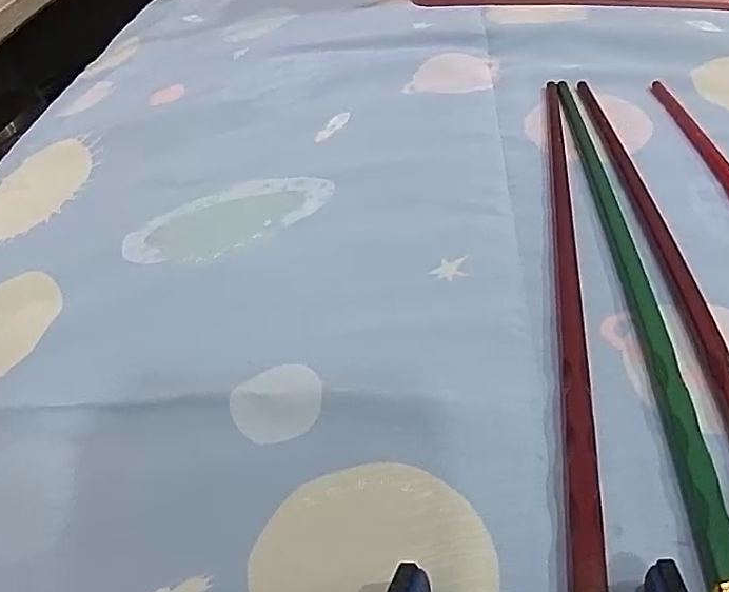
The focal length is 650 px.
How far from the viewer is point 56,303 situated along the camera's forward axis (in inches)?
8.23

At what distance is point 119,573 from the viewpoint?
136 millimetres

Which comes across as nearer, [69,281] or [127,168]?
[69,281]

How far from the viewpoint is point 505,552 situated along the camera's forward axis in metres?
0.121

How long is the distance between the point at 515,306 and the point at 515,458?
0.046 meters

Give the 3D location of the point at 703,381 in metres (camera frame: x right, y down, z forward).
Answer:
(0.080, 0.019, 0.139)

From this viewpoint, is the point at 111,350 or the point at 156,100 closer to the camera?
the point at 111,350

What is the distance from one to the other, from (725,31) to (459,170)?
7.18 inches

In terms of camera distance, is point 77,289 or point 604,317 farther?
point 77,289

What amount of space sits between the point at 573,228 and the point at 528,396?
0.203 ft

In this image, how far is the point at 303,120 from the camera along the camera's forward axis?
0.255 metres

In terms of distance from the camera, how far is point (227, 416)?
0.526 ft

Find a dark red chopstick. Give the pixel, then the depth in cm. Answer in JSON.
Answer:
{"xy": [570, 356], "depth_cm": 15.1}

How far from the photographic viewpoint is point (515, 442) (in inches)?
5.46

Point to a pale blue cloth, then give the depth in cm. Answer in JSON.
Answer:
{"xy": [216, 314], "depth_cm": 18.7}

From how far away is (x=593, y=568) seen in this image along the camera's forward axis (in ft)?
0.371

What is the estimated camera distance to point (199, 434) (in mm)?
158

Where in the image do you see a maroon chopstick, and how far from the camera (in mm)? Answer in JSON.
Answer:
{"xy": [707, 336], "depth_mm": 145}

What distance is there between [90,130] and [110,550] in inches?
8.96

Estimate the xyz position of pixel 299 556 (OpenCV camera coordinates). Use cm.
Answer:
(-1.6, 5.4, 13.0)
